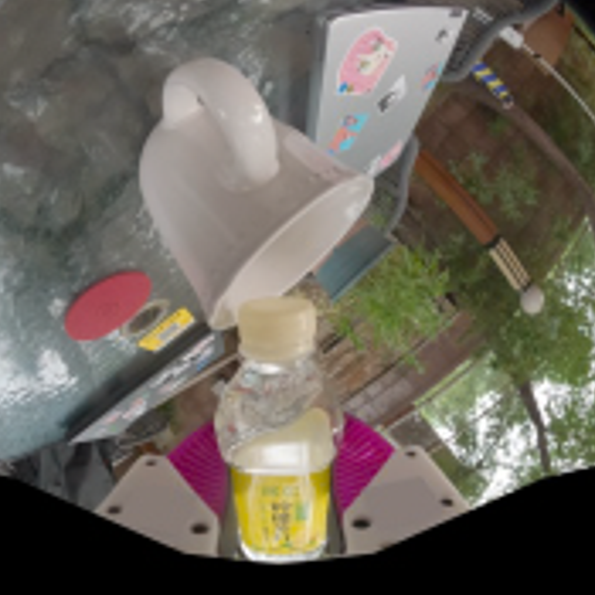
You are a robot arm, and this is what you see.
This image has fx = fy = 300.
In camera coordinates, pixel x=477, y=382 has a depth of 9.7 feet.
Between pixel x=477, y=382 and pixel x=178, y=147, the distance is 12.4 feet.
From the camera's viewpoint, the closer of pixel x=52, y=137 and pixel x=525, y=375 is pixel x=52, y=137.
